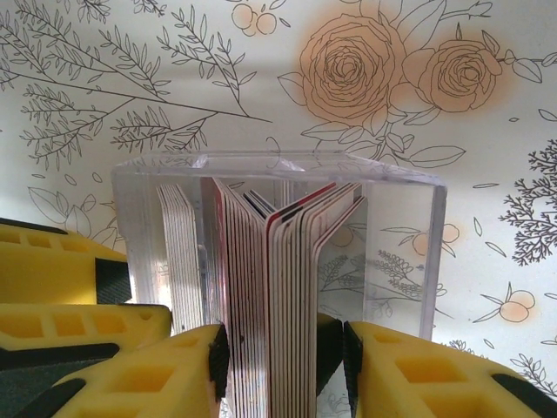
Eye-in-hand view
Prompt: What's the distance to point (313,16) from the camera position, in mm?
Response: Around 132 millimeters

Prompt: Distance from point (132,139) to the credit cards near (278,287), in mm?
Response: Around 113 millimeters

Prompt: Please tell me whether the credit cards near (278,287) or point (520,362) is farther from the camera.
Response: Point (520,362)

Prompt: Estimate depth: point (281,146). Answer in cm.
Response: Around 14.6 centimeters

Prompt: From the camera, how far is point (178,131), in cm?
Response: Around 15.3 centimeters

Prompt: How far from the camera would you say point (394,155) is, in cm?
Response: Around 13.7 centimeters

